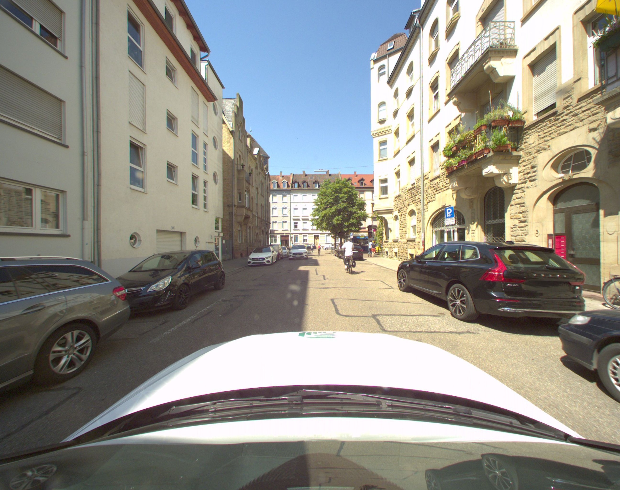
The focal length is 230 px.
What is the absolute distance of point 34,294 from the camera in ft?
8.34

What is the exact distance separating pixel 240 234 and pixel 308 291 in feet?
67.6

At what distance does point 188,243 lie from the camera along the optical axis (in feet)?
47.7

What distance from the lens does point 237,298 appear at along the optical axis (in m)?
6.63

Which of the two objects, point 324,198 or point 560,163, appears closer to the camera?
point 560,163

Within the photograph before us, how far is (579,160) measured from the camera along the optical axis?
6.50 meters

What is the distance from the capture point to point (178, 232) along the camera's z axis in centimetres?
1402

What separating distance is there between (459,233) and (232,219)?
19.4 metres

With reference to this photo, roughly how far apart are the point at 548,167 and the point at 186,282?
439 inches

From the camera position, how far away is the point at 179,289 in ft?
18.9

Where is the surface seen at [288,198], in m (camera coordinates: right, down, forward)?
(-6.79, -11.66, 60.59)

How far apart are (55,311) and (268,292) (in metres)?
4.84

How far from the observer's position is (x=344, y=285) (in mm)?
8204

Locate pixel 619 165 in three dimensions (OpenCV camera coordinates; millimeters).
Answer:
(7146, -1793, 5431)

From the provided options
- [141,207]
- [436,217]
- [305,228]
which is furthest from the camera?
[305,228]

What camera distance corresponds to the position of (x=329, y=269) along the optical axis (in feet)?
42.7

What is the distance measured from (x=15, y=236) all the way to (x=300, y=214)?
55291mm

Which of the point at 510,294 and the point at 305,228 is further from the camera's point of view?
the point at 305,228

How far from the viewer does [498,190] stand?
9367 mm

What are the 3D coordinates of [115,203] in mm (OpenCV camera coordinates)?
(-7872, -1562, 9202)

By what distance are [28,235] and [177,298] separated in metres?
4.70

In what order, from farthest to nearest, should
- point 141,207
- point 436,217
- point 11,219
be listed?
point 436,217
point 141,207
point 11,219

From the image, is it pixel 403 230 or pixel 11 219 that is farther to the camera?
pixel 403 230
